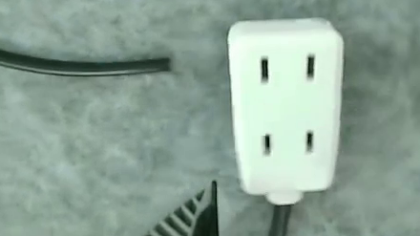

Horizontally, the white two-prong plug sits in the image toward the right.
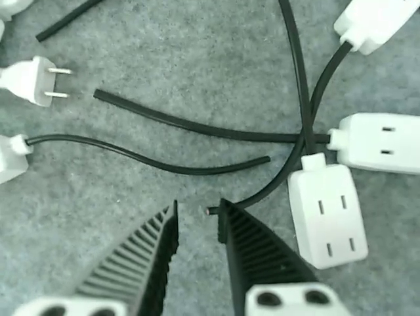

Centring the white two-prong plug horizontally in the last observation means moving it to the right.
